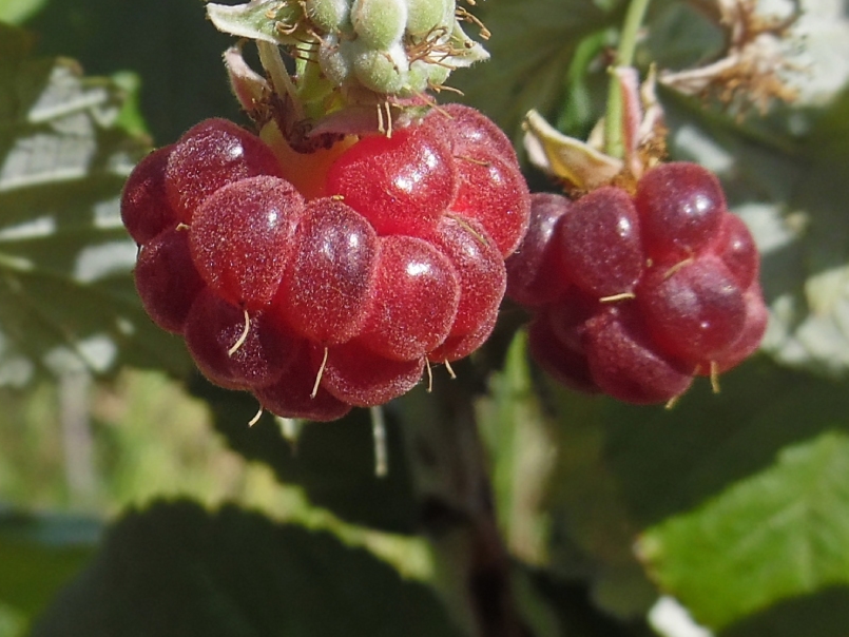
- If I'm looking through this camera, how far away is the ripe red raspberry seen at (326, 254), in millimetres?
- about 90 mm
- Tell me how far into the scene the green stem seen at (620, 63) sits, measured from the camera. Report lengths in millimetres.
- about 116 mm
- From the camera, how far is point (50, 287), in millimetres?
- about 137 mm
- If you measured from the camera, how much farther would point (814, 354) be than point (640, 377), in millimetres?
- about 27 mm
- how far the green stem seen at (620, 63) from the ripe red raspberry seen at (326, 254)
Report lengths in millimetres.
- about 33 mm
- What distance separates point (814, 354) from point (11, 89), in millimetres?
- about 55 mm
